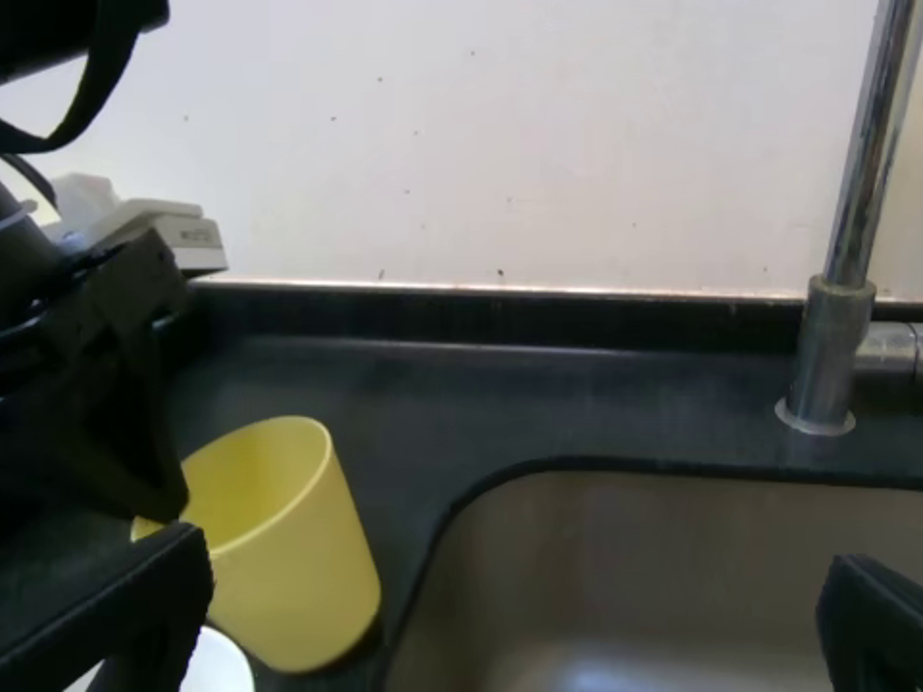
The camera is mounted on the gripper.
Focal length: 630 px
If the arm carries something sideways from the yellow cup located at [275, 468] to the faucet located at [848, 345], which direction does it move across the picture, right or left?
Right

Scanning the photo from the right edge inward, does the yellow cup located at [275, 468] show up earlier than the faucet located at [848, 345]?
No

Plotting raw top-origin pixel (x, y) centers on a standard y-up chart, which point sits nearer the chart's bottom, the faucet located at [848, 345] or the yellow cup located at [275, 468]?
The faucet

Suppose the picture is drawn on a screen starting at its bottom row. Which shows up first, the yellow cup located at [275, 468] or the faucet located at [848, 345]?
The yellow cup

